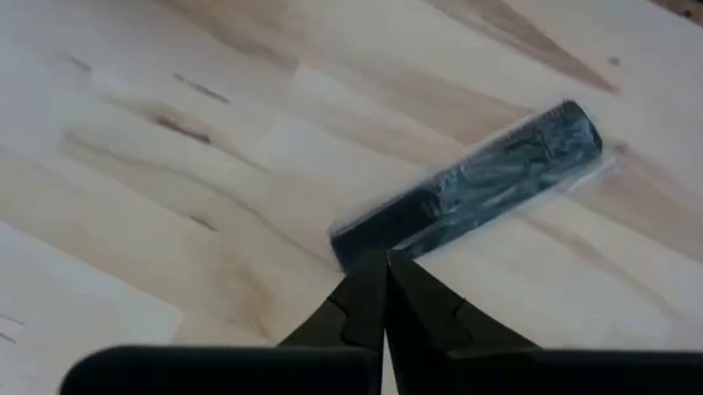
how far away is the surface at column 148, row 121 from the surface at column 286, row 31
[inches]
3.0 in.
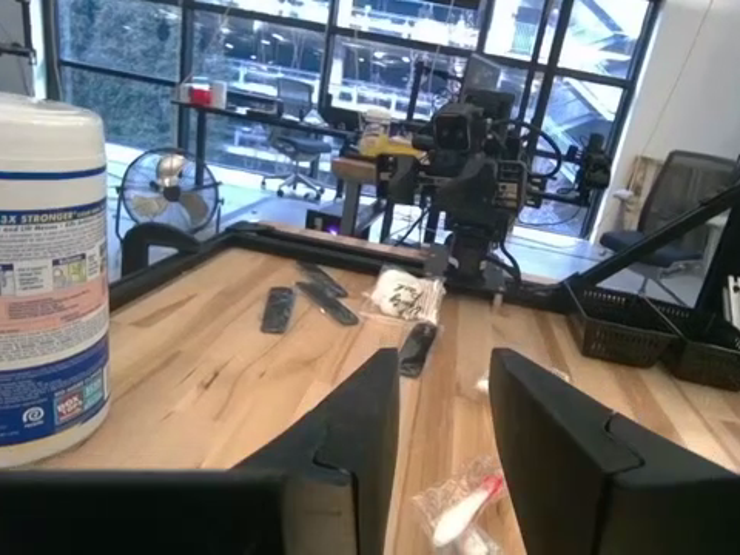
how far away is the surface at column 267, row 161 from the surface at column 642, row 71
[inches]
128.0 in.
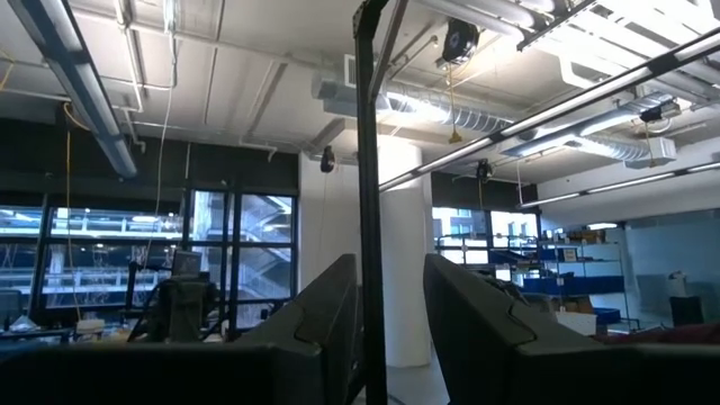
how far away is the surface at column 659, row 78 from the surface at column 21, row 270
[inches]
234.7 in.
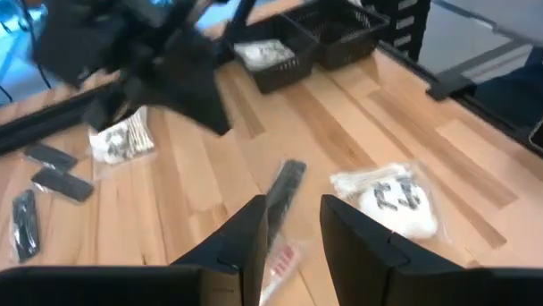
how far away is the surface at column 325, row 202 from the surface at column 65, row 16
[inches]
6.9 in.
